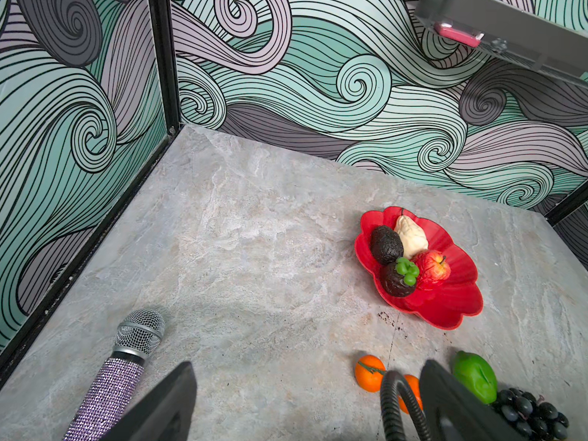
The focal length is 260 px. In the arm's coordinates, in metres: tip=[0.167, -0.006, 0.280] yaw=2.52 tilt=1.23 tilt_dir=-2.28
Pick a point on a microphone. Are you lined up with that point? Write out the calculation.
Microphone: pixel (140, 332)
Spot straight below the gripper: below the image
Offset right in the image ≈ -0.135 m
Offset up in the image ≈ 0.092 m
Image right, in the arm's axes = (cos(yaw), sin(yaw)) = (cos(2.52), sin(2.52)) = (-0.813, 0.582)
Image up, in the arm's axes = (-sin(yaw), cos(yaw)) = (-0.582, -0.813)
Move = offset right × image right + offset up × image up = -0.135 × (-0.813, 0.582) + 0.092 × (-0.582, -0.813) = (0.056, -0.153) m
Target = tip + move = (0.167, -0.006) + (0.056, -0.153) = (0.223, -0.159) m
Distance to move = √(0.056² + (-0.153)²) = 0.163 m
Lined up (within 0.02 m)? 0.163 ≥ 0.02, so no
